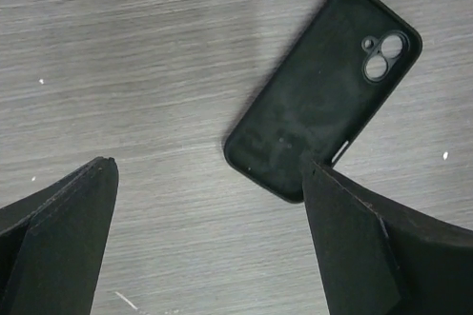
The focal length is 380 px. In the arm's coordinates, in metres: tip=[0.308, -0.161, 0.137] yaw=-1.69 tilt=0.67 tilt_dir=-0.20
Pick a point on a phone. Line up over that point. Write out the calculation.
Phone: pixel (357, 49)
Going straight down, the gripper lands at: (199, 111)
Gap right in the image ≈ 0.110 m
Gap up in the image ≈ 0.043 m
Image right, in the arm's axes = (cos(yaw), sin(yaw)) = (cos(-1.69), sin(-1.69)) = (-0.119, -0.993)
Image up, in the arm's axes = (-sin(yaw), cos(yaw)) = (0.993, -0.119)
Move = gap right × image right + gap up × image up = 0.110 × (-0.119, -0.993) + 0.043 × (0.993, -0.119) = (0.030, -0.114) m
New position = tip + move = (0.308, -0.161) + (0.030, -0.114) = (0.338, -0.275) m
Distance to move = √(0.030² + (-0.114)²) = 0.118 m
Lined up before the move (within 0.02 m)? 0.118 ≥ 0.02, so no
